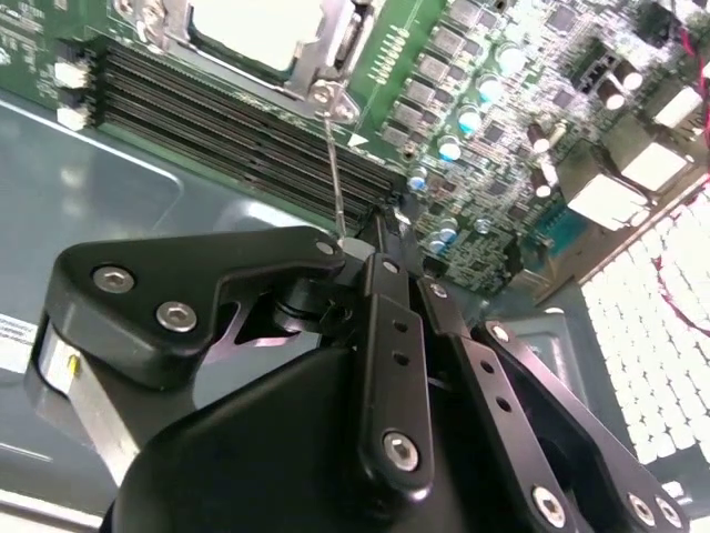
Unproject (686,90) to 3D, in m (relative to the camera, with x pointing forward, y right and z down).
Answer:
(0.149, 0.114, -0.059)

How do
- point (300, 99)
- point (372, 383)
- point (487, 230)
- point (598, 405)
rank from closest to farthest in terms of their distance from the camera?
point (372, 383), point (598, 405), point (300, 99), point (487, 230)

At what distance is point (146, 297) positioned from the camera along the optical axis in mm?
74

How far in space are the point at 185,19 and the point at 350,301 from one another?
0.128m

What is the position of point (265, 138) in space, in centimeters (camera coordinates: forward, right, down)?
(19.9, -4.0, -5.7)

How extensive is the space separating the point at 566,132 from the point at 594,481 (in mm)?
141

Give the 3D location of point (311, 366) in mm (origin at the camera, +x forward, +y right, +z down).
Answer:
(83, -8, 20)

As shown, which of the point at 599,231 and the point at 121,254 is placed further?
the point at 599,231

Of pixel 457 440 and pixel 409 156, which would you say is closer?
pixel 457 440

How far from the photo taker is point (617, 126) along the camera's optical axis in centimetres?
17.2

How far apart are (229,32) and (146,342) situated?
0.453 ft

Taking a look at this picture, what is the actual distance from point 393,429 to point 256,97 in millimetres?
161

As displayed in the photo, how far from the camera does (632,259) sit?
0.164 meters

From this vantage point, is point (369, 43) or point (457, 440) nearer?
point (457, 440)

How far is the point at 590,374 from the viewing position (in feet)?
0.528

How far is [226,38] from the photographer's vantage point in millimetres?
165

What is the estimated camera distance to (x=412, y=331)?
0.095 meters

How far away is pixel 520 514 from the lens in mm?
63

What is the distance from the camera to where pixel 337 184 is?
0.206 m

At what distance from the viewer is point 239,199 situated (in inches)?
8.70

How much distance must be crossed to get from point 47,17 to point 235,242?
6.18 inches

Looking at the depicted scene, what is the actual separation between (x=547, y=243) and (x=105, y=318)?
0.644ft

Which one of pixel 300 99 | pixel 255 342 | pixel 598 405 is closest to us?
pixel 255 342
